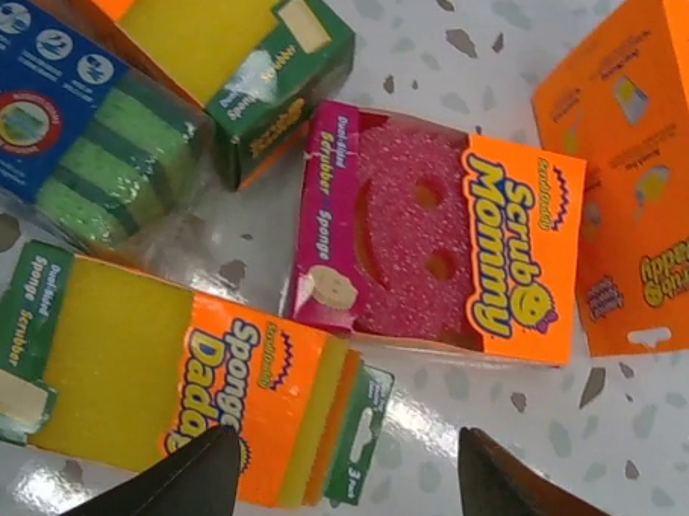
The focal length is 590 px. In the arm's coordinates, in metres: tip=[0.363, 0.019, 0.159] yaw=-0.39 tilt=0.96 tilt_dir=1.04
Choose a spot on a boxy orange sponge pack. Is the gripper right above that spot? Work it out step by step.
Boxy orange sponge pack: pixel (438, 232)
Spot straight below the gripper: (311, 427)
Offset right in the image ≈ 0.058 m
Offset up in the image ≈ 0.087 m
Image right, in the arm's axes = (cos(yaw), sin(yaw)) = (cos(-0.39), sin(-0.39)) = (0.925, -0.380)
Image up, in the arm's axes = (-sin(yaw), cos(yaw)) = (0.380, 0.925)
Move = offset right × image right + offset up × image up = 0.058 × (0.925, -0.380) + 0.087 × (0.380, 0.925) = (0.087, 0.058) m
Target = tip + move = (0.363, 0.019) + (0.087, 0.058) = (0.450, 0.077) m
Distance to move = √(0.087² + 0.058²) = 0.105 m
Lined up (within 0.02 m)? 0.105 ≥ 0.02, so no
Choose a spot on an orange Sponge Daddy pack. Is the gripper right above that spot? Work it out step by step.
Orange Sponge Daddy pack: pixel (660, 102)
Spot straight below the gripper: (311, 427)
Offset right in the image ≈ 0.138 m
Offset up in the image ≈ 0.132 m
Image right, in the arm's axes = (cos(yaw), sin(yaw)) = (cos(-0.39), sin(-0.39)) = (0.925, -0.380)
Image up, in the arm's axes = (-sin(yaw), cos(yaw)) = (0.380, 0.925)
Move = offset right × image right + offset up × image up = 0.138 × (0.925, -0.380) + 0.132 × (0.380, 0.925) = (0.178, 0.070) m
Target = tip + move = (0.363, 0.019) + (0.178, 0.070) = (0.541, 0.089) m
Distance to move = √(0.178² + 0.070²) = 0.191 m
Lined up (within 0.02 m)? 0.191 ≥ 0.02, so no
